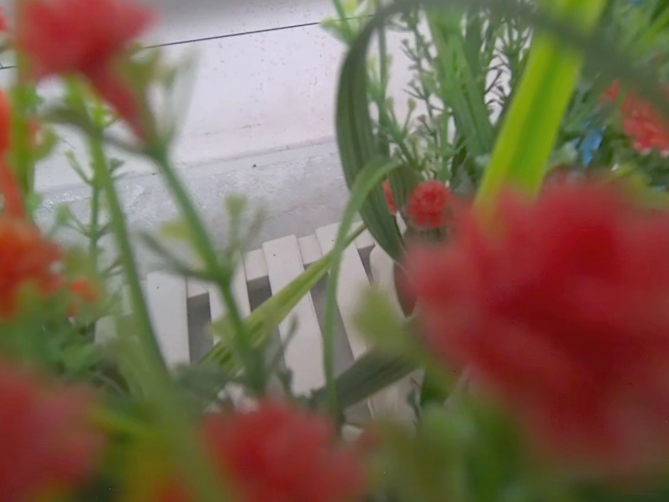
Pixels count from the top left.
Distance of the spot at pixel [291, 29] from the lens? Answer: approx. 29.7 cm
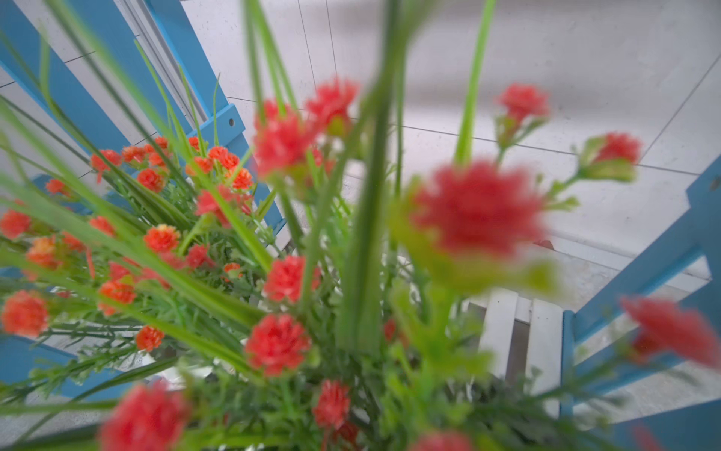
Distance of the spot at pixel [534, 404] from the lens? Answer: approx. 7.5 cm
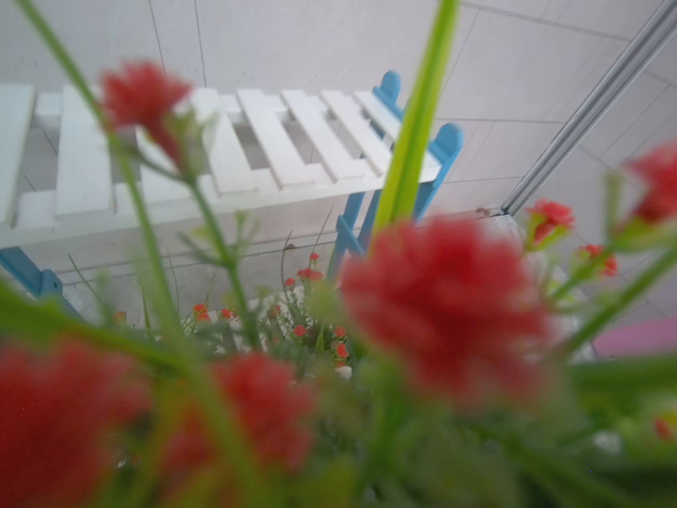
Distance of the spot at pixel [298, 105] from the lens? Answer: approx. 17.9 cm
